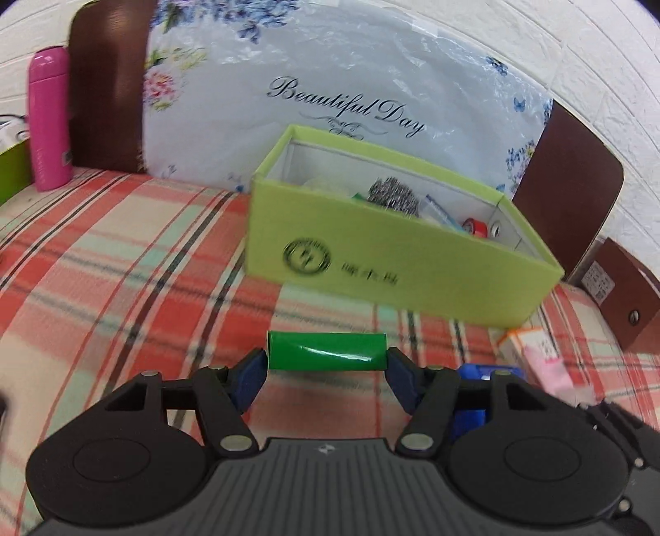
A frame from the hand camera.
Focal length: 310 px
- which nearer the open lime-green storage box at pixel (392, 264) vs the green box at pixel (326, 351): the green box
- estimated 3D distance, the green box at pixel (326, 351) to the steel scourer at pixel (394, 196): 7.0 in
- the steel scourer at pixel (394, 196) depth value: 10.6 in
- direct distance the plaid cloth at pixel (124, 264)–the spot at (218, 248): 3.4 in
- Euclidean the floral panel at pixel (330, 83)–the open lime-green storage box at pixel (392, 264): 8.1 in
- deeper object, the floral panel at pixel (330, 83) vs the plaid cloth at pixel (124, 264): the floral panel
- the spot at (218, 248) depth: 10.3 in
- the spot at (433, 228) distance from viewpoint: 7.9 in
